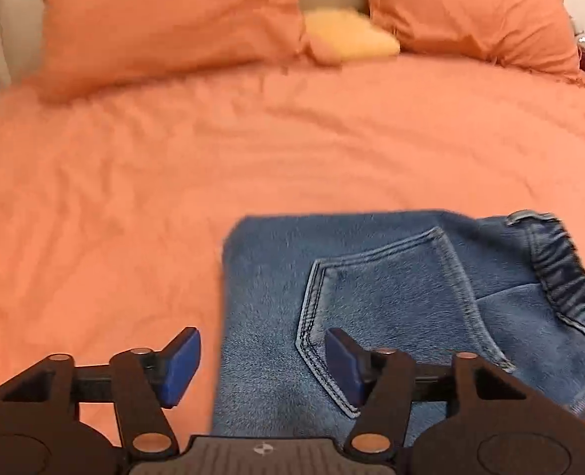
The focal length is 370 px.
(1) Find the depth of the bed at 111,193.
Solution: Approx. 457 mm.
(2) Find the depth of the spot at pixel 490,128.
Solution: Approx. 562 mm.
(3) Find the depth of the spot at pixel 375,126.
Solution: Approx. 549 mm.
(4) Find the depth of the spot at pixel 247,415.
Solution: Approx. 201 mm.
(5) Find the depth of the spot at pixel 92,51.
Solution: Approx. 673 mm.
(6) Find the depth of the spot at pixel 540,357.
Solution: Approx. 194 mm.
